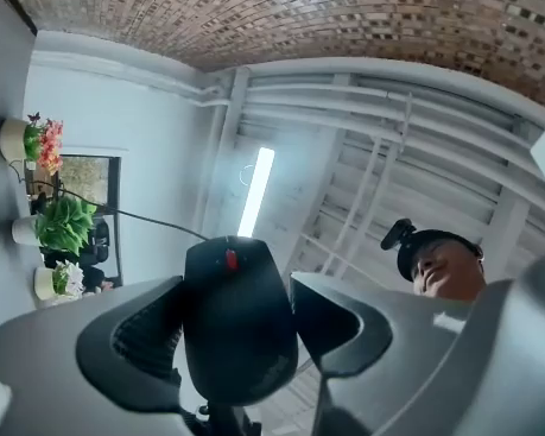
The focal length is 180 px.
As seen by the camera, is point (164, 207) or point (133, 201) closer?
point (133, 201)

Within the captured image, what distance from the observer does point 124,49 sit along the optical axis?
96.8cm

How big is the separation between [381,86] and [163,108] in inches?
89.74

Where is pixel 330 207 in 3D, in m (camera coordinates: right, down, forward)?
(0.609, -0.104, 1.888)

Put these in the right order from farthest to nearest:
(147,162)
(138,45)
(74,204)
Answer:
(147,162)
(138,45)
(74,204)

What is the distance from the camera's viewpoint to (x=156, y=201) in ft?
7.303

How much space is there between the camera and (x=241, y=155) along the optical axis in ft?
7.847

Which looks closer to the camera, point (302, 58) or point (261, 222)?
point (302, 58)

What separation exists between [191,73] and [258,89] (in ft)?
3.158

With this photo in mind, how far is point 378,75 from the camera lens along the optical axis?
3.636 ft

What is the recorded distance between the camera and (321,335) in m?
0.092

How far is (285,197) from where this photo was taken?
212.1 centimetres

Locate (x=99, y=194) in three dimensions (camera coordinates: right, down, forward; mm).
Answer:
(-2216, -244, 1649)

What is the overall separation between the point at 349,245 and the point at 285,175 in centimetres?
101.3

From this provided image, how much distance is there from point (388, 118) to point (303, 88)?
77.8cm

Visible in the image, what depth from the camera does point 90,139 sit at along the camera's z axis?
120.4 cm

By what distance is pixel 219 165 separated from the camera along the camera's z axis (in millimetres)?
2194

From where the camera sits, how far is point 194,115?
198.3 centimetres

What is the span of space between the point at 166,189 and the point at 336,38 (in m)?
2.553

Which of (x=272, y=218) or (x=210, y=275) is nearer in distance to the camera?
(x=210, y=275)

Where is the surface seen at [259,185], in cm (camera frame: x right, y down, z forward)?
(-12.0, -30.4, 168.9)

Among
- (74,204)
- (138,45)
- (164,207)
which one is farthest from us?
(164,207)

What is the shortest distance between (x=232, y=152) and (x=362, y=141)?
153.9 cm
